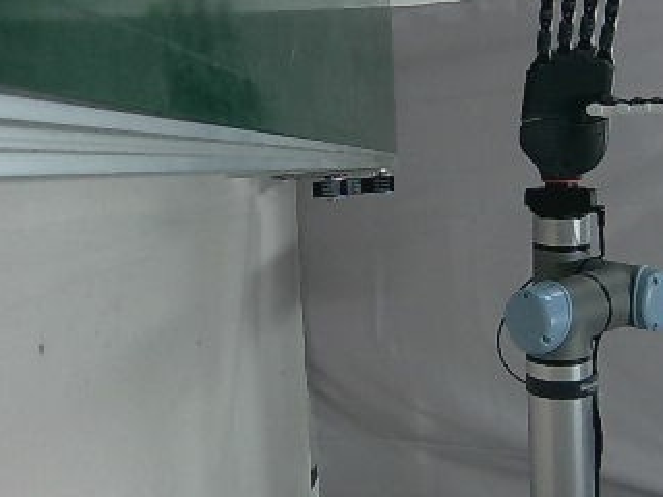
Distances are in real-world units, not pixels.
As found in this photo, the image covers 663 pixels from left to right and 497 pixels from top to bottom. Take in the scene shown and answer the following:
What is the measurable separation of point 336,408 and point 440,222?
1.256 feet

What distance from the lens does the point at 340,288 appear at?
1692 millimetres

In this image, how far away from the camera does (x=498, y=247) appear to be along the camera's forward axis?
64.52 inches

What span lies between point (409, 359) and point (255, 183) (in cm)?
50.8

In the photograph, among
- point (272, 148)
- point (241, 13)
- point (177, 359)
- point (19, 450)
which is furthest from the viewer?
point (177, 359)

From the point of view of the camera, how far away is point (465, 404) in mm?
1681

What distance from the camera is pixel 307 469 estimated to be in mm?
1684

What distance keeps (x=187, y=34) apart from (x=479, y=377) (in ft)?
4.573

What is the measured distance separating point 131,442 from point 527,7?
1064 mm

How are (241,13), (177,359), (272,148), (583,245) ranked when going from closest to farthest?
(241,13), (272,148), (177,359), (583,245)

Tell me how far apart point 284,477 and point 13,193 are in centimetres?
95.1

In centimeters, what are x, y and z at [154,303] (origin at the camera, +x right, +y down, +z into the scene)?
(-16.8, 5.1, 91.9)

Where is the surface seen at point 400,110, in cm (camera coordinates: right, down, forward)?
(11.9, -23.7, 162.8)

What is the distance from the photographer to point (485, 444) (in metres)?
1.683

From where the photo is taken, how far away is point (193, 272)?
1043 mm

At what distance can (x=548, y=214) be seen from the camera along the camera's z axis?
1198 millimetres

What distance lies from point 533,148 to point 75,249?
0.669 meters

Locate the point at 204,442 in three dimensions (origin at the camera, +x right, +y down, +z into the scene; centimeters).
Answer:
(-14.0, 21.2, 107.5)

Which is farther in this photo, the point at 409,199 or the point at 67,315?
the point at 409,199

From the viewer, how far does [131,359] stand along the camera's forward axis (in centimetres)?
85.5

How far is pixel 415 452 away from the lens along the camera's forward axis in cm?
171.0

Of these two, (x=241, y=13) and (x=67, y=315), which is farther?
(x=67, y=315)

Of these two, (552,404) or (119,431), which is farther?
(552,404)
